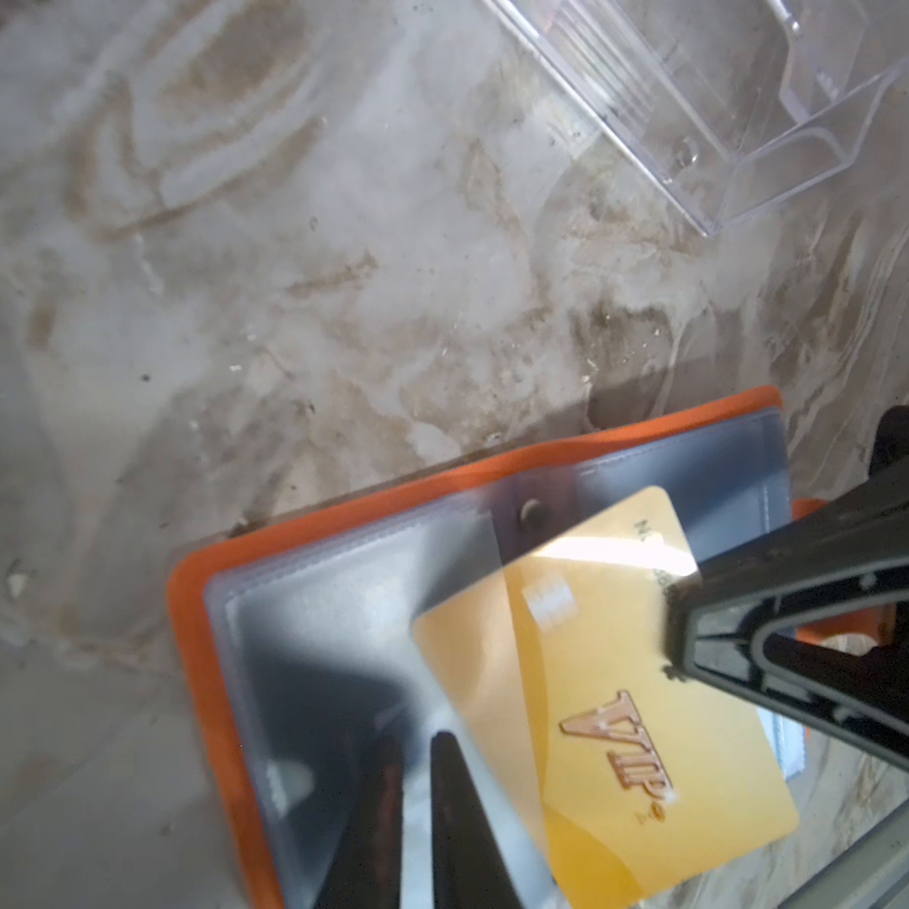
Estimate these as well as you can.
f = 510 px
<question>Are my jaws positioned on the left of the gold-tan credit card at (626, 747)? Yes or no?</question>
<answer>Yes.</answer>
<question>With the gold-tan credit card at (626, 747) as the goal, is the required motion of the orange card holder at (202, 629) to the left or to the right in the image?</question>
<answer>Right.</answer>
